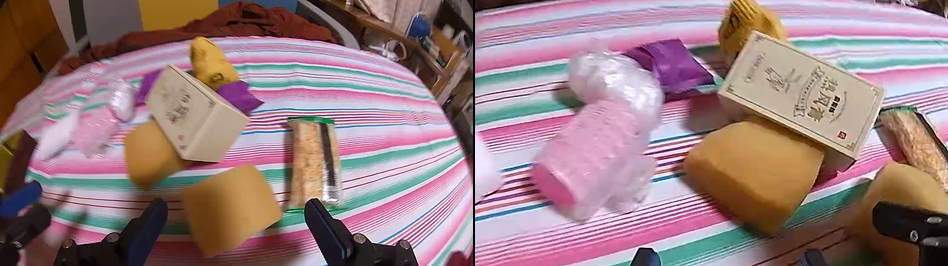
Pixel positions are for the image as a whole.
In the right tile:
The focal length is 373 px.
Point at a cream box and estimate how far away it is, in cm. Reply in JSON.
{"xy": [799, 100], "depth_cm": 22.0}
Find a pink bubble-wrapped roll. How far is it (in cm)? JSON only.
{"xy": [596, 151], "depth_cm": 18.5}
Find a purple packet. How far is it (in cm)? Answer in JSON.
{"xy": [670, 64], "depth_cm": 25.4}
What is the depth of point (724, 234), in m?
0.204
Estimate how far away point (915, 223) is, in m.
0.151
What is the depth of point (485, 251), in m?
0.160
